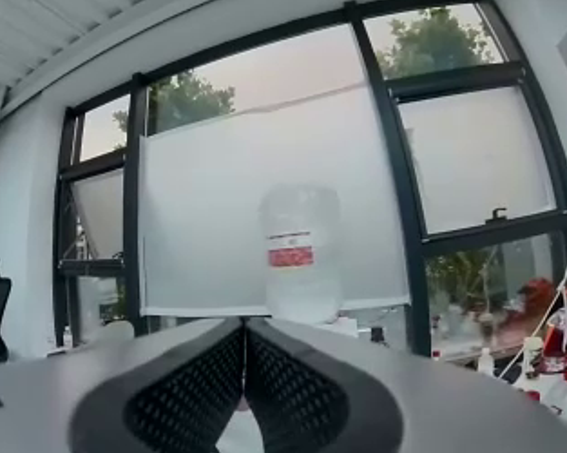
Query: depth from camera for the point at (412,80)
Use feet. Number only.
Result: 4.3
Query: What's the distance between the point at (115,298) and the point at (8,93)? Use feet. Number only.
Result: 8.0
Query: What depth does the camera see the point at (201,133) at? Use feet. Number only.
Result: 5.5
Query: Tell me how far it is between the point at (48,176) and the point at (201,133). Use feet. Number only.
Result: 5.0
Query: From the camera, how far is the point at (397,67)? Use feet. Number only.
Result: 4.7
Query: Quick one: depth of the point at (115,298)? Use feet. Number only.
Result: 6.4
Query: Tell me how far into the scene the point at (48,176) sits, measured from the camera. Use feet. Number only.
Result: 6.0
